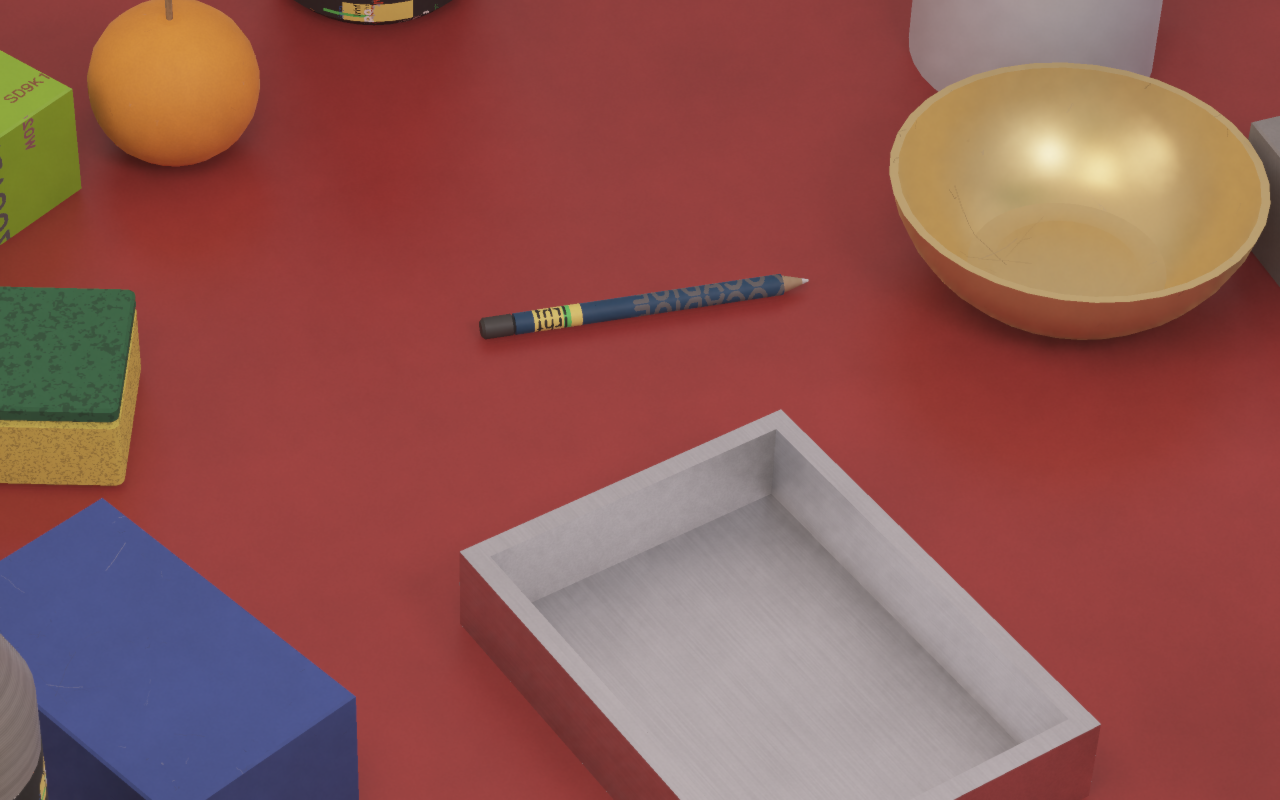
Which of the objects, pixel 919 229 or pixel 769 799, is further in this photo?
pixel 919 229

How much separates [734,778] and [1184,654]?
0.502 ft

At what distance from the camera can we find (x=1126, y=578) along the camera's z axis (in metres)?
1.180

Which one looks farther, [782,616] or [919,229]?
[919,229]

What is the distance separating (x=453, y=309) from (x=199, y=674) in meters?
0.237

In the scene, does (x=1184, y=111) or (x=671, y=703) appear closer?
(x=671, y=703)

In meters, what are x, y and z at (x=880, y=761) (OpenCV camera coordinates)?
(0.072, 0.109, 1.115)

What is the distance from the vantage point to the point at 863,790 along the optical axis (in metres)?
1.106

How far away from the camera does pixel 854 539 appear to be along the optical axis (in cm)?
116.3

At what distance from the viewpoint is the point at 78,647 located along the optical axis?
1.072m

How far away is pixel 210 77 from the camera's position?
4.210ft

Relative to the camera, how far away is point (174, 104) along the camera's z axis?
1280 millimetres

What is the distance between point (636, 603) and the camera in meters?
1.161

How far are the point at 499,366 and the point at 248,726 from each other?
0.229m

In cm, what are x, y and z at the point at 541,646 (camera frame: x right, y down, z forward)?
(-2.9, 7.4, 110.8)

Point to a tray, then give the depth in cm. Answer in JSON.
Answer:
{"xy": [765, 641], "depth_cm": 115.0}

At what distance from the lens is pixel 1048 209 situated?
1308mm

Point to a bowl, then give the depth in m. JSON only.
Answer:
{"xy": [1077, 197], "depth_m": 1.311}

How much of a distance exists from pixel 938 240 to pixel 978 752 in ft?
0.747
